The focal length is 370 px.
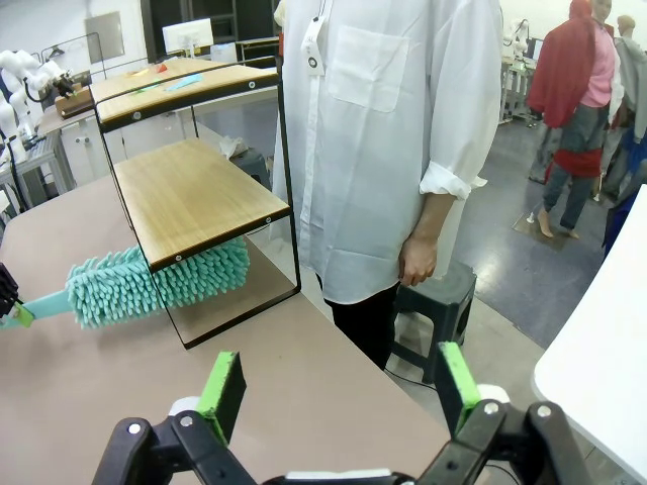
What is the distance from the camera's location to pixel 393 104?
1.768 feet

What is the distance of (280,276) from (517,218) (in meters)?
2.125

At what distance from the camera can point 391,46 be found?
0.497 m

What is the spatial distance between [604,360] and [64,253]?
3.563 ft

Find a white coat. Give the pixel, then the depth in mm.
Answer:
(393,141), 567 mm

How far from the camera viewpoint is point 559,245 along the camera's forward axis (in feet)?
6.495

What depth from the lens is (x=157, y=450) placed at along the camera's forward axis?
3.45 inches

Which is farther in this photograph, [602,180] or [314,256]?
[602,180]

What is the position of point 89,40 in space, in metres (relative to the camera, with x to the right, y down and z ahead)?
(-3.819, -3.398, 4.337)

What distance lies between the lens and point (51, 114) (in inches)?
76.98

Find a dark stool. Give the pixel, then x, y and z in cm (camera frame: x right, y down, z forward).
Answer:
(434, 304), at (36.4, 18.1, 117.0)

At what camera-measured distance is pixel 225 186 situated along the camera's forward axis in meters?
0.548

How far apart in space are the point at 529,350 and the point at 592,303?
102.0 centimetres

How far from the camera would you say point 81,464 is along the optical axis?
0.338 metres

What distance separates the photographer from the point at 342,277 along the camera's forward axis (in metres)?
0.753

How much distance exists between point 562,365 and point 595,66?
183.5 cm

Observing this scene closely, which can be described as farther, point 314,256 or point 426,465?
point 314,256

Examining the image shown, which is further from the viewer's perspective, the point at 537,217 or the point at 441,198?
the point at 537,217

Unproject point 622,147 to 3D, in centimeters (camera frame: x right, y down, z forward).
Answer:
(240.0, -83.3, 215.7)
